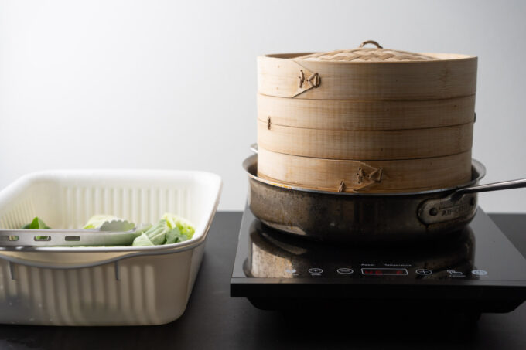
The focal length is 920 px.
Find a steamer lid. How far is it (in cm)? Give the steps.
Position in the image: (367, 54)
Edges: (295, 57), (436, 59)
Size in the image = √((436 − 295)² + (59 − 57)²) = 141 px
Actual size ≈ 16.6 cm
Depth = focal length × actual size / size in the image = 920 × 16.6 / 141 = 108.3 cm
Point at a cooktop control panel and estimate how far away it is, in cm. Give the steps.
Position in the image: (381, 271)
Edges: (267, 276), (486, 273)
Size in the image = √((486 − 267)² + (276 − 273)²) = 219 px
Actual size ≈ 24.0 cm
Depth = focal length × actual size / size in the image = 920 × 24.0 / 219 = 100.8 cm
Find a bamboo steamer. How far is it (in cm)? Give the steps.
Position in the image: (366, 119)
Edges: (257, 120), (473, 119)
Size in the image = √((473 − 257)² + (120 − 119)²) = 216 px
Actual size ≈ 24.2 cm
Depth = focal length × actual size / size in the image = 920 × 24.2 / 216 = 103.1 cm
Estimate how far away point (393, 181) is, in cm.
104.3
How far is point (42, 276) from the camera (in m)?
1.022
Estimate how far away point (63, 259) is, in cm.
100.7
